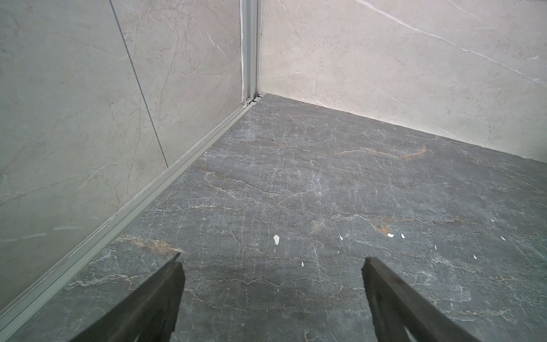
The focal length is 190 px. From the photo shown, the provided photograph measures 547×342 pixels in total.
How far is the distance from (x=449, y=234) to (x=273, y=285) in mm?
213

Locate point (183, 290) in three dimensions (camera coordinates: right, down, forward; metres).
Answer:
(-0.077, 0.103, 0.165)

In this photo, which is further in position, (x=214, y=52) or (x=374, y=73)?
(x=374, y=73)

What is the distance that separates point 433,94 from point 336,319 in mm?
427

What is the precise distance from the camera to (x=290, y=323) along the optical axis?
0.154m

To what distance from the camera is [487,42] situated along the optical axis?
317 millimetres

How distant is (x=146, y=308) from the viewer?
0.222ft

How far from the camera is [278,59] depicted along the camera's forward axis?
44.6 centimetres

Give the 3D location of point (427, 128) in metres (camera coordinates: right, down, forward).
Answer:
(0.335, -0.070, 0.415)

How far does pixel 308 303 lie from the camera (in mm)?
164

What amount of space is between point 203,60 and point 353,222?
34.1 cm

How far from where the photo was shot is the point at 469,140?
15.70 inches

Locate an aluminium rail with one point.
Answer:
[165,183]

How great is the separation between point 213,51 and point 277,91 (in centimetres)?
18.2

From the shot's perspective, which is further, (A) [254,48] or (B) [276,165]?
(A) [254,48]

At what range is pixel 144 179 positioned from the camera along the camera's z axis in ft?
0.966

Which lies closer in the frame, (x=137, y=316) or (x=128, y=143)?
(x=137, y=316)

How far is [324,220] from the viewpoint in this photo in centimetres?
22.5
